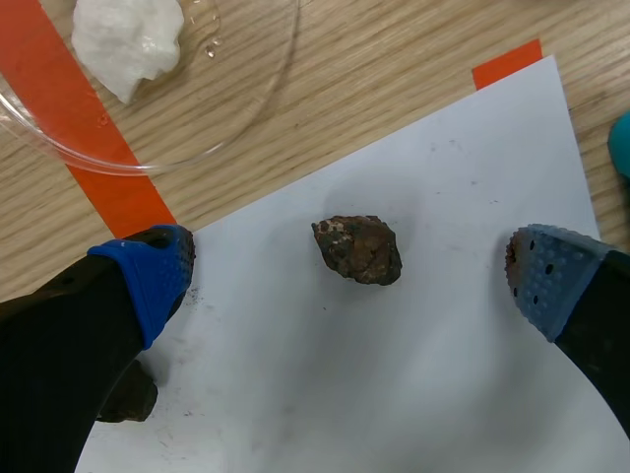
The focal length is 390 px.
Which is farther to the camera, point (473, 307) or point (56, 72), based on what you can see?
point (473, 307)

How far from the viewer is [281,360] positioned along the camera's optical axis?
136mm

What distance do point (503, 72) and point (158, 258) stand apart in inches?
4.11

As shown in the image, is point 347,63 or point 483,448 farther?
point 483,448

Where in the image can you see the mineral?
(356, 249)

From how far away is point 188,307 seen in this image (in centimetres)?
12.9

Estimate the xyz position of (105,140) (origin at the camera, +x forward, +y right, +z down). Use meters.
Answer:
(0.111, -0.062, -0.030)

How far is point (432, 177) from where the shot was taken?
0.116 meters

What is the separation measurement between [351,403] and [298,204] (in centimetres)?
7.7

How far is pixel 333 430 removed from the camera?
0.145m

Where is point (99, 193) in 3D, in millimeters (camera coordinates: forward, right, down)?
(117, -66, -15)

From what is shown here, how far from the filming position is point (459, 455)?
150 millimetres

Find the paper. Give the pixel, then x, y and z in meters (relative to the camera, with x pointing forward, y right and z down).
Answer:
(413,395), at (0.141, 0.035, 0.056)

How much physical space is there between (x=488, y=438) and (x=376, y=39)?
146 mm

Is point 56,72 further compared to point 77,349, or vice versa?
point 56,72

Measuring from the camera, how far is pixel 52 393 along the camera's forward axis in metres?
0.065

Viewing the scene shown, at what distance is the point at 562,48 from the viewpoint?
10.5cm

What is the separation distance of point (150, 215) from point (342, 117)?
65mm

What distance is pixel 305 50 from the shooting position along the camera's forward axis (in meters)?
0.105
